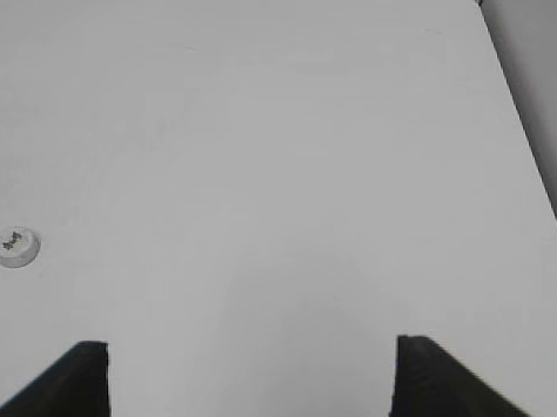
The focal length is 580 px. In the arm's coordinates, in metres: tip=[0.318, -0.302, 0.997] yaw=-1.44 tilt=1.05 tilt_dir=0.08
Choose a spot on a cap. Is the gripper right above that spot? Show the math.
Cap: pixel (18, 246)
Where the gripper would land: below the image
Offset right in the image ≈ -0.145 m
Offset up in the image ≈ 0.205 m
Image right, in the arm's axes = (cos(yaw), sin(yaw)) = (cos(-1.44), sin(-1.44)) = (0.130, -0.991)
Image up, in the arm's axes = (-sin(yaw), cos(yaw)) = (0.991, 0.130)
Move = offset right · image right + offset up · image up = -0.145 · (0.130, -0.991) + 0.205 · (0.991, 0.130) = (0.184, 0.170) m
Goal = tip + move = (0.318, -0.302) + (0.184, 0.170) = (0.502, -0.132) m
Distance to move = √(0.184² + 0.170²) = 0.251 m
Lined up (within 0.02 m)? 0.251 ≥ 0.02, so no
